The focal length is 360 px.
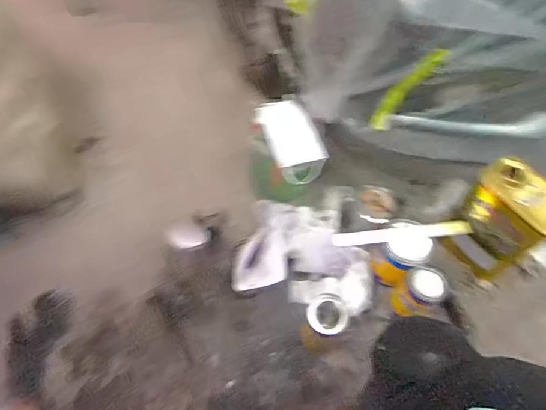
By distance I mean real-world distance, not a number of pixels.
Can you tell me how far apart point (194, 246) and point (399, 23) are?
0.54 m

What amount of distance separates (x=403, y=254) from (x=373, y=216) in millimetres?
137

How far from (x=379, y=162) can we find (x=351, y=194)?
197 millimetres

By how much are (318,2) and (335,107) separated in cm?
18.6

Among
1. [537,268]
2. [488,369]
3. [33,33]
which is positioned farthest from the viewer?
[33,33]

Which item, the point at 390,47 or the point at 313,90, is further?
the point at 313,90

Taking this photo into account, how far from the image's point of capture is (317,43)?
0.67 metres

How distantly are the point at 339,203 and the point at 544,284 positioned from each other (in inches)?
20.53

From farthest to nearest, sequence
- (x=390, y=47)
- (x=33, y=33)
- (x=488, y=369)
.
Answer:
(x=33, y=33) → (x=488, y=369) → (x=390, y=47)

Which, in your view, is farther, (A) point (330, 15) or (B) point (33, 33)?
(B) point (33, 33)

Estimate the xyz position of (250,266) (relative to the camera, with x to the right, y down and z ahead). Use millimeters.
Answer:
(-41, 112, 675)

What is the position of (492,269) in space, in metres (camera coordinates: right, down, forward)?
(0.511, 0.150, 0.818)

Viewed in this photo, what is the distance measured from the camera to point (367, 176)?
103.7cm

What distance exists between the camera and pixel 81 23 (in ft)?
5.86

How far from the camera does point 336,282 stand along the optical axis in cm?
79.4

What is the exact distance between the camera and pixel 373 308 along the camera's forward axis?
0.79 metres

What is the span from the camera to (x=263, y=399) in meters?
0.72

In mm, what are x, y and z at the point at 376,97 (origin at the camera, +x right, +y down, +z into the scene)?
(200, -205, 685)

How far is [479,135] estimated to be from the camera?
768 mm

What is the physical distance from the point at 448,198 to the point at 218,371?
0.71m

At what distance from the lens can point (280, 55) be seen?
85.4 cm

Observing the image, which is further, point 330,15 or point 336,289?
point 336,289

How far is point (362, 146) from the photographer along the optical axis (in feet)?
3.31
